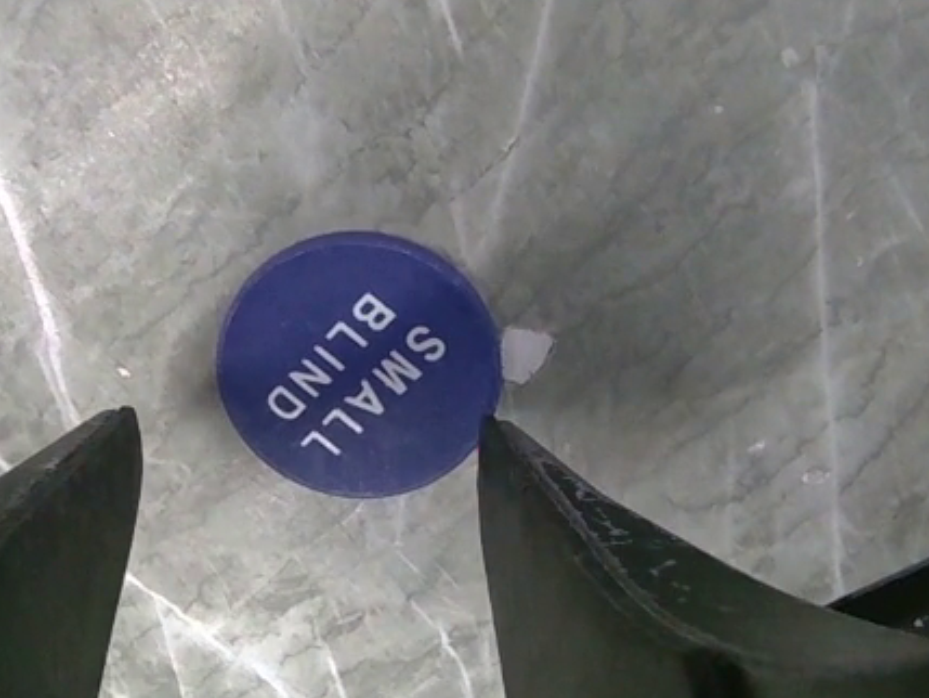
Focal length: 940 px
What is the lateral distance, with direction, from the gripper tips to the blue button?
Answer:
Right: 8 mm.
